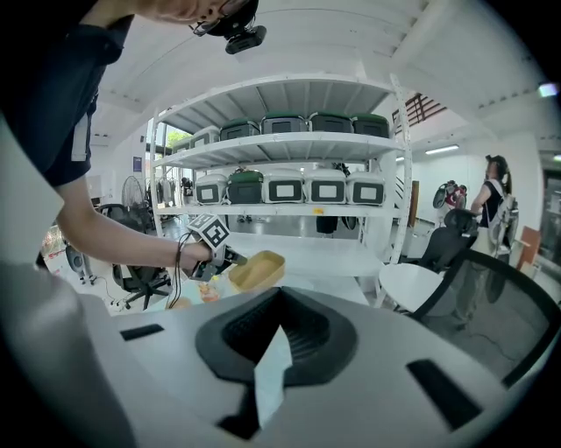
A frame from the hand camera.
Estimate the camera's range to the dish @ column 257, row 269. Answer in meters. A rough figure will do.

The dish @ column 257, row 269 sits about 0.42 meters away.

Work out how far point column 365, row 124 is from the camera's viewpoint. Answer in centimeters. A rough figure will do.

I'd say 66 centimeters.

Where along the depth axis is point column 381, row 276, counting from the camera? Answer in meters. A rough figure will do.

0.62 meters, roughly.

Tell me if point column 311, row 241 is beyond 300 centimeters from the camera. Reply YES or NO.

NO

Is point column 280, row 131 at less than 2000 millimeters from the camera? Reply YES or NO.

YES

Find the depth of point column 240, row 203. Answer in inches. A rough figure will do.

Looks like 38 inches.

